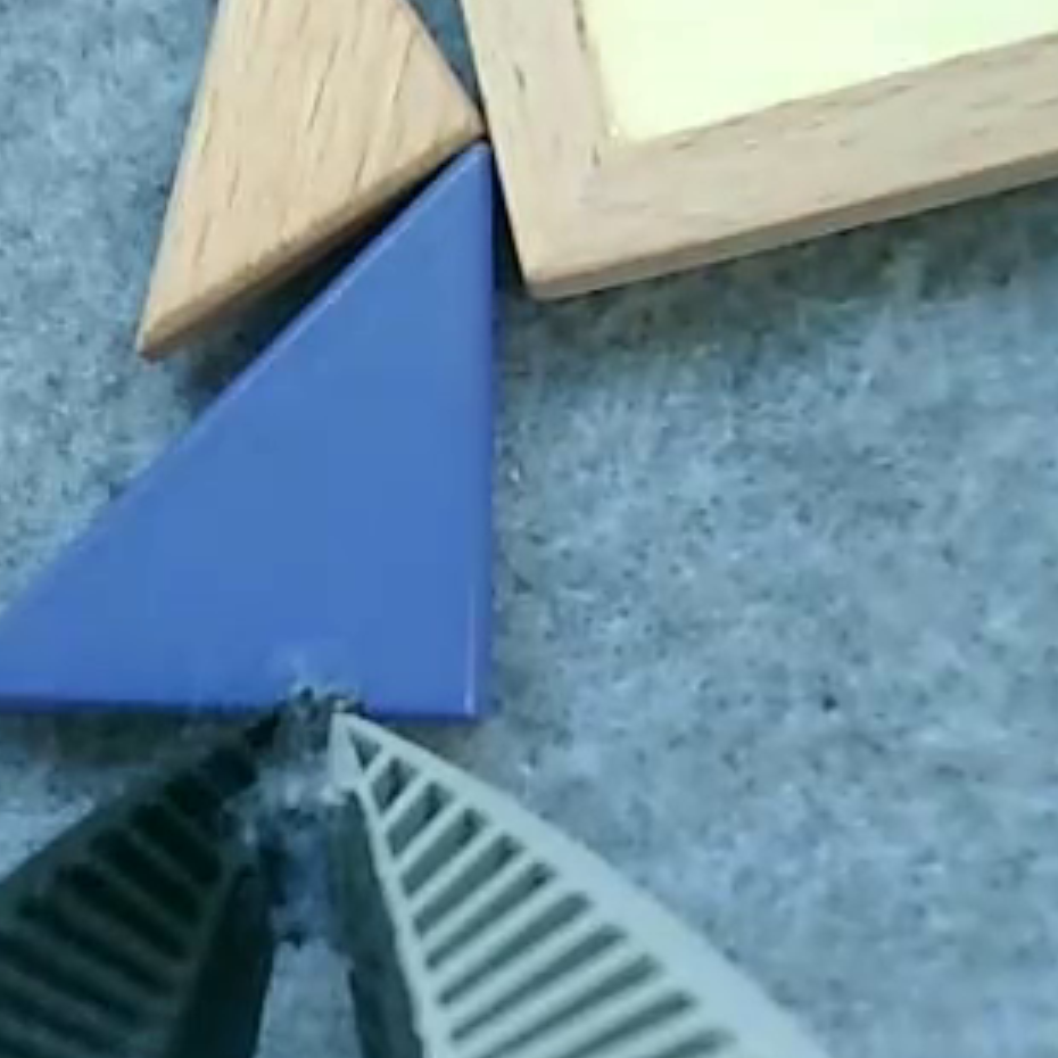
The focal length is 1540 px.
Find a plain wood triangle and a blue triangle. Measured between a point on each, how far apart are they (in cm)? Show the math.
Plain wood triangle: at (332, 107), depth ≈ 12.5 cm
Blue triangle: at (295, 551), depth ≈ 12.2 cm
Difference across the image ≈ 3.6 cm
Depth difference = 12.5 − 12.2 = 0.3 cm
Straight-line distance = √(difference across the image² + depth difference²) = √(3.6² + 0.3²) = 3.6 cm
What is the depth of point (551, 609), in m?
0.128
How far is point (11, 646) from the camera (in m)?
0.125
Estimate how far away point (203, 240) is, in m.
0.126
